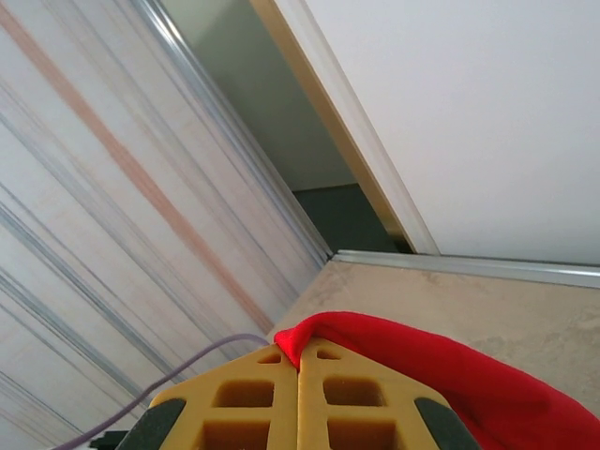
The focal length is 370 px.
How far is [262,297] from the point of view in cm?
94.0

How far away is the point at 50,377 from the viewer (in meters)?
0.679

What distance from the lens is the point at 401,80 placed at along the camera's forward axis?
0.611m

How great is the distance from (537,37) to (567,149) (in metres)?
0.162

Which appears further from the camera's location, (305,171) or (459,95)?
(305,171)

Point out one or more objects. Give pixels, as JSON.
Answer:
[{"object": "red t-shirt", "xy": [450, 366]}]

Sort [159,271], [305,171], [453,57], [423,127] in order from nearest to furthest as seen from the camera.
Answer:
[453,57]
[423,127]
[159,271]
[305,171]

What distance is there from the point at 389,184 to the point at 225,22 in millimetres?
2731

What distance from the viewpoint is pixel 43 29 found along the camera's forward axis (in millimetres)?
673

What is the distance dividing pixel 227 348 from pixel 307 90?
2.028 feet

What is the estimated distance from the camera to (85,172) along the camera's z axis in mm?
714

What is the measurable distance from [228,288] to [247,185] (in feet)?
0.839

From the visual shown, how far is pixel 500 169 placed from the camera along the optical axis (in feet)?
1.966

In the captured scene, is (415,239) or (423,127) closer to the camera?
(423,127)

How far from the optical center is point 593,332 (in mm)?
470

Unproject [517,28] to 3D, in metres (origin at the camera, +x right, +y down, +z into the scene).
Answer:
(0.272, -0.240, 0.453)

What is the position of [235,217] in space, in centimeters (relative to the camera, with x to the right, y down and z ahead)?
(-15.1, -1.4, 89.8)

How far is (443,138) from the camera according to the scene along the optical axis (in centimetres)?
63.3
